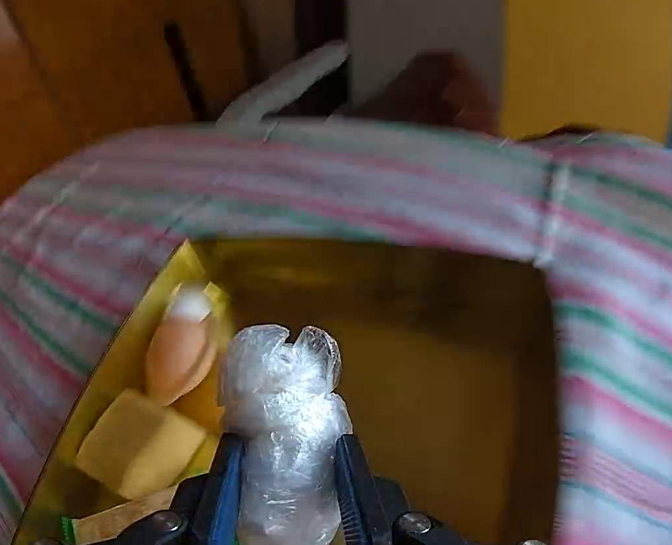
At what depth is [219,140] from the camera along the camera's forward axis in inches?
21.28

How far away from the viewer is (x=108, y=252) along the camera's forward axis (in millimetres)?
408

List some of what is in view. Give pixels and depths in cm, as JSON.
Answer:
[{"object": "tray", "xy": [455, 405], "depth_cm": 23.2}]

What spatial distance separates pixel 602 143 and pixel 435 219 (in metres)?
0.269

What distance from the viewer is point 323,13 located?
0.907 m

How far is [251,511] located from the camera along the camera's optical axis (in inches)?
3.77

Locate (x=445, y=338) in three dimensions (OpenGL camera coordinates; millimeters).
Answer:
(75, -43, -267)

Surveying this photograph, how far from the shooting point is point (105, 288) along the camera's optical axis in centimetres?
36.5

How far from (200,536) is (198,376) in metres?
0.179

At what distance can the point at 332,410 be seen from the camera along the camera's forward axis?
11.1 cm

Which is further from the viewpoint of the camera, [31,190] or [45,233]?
[31,190]

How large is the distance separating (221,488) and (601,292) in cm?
31.3

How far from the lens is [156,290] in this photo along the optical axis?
11.13 inches

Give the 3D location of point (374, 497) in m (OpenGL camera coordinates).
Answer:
(0.010, -0.051, -0.082)

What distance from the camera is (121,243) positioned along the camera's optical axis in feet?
1.363

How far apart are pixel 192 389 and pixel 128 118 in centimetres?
97.2

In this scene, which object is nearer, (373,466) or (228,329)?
(373,466)
